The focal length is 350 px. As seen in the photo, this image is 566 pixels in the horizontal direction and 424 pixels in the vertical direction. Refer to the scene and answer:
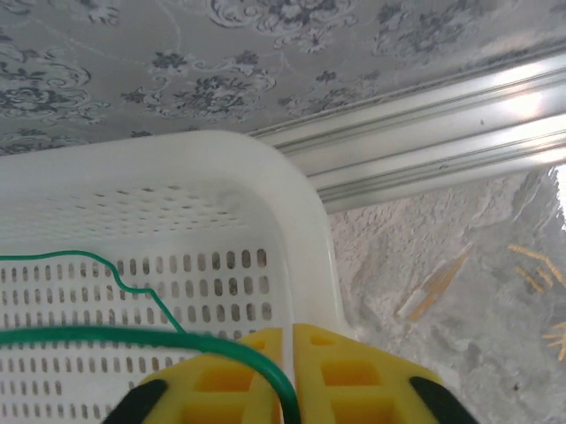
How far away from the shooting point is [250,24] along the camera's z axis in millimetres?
120

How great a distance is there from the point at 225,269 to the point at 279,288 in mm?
34

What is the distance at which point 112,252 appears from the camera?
221 mm

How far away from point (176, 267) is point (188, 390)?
164mm

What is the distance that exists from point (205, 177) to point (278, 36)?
2.65 inches

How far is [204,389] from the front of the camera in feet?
0.220

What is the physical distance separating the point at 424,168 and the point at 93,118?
0.577 feet

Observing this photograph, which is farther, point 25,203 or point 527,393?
point 527,393

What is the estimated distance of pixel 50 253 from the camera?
0.229 meters

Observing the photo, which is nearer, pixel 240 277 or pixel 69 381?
pixel 240 277

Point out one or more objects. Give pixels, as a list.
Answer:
- green cable (89, 334)

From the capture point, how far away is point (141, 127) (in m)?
0.196

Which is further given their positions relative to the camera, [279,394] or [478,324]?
[478,324]

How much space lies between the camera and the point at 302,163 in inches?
8.42

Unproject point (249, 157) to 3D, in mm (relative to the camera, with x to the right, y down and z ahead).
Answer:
(-10, -16, 99)

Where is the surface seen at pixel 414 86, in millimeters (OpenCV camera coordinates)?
(80, -78, 212)

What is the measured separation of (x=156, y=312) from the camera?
0.217m

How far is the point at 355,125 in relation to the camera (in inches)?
8.38
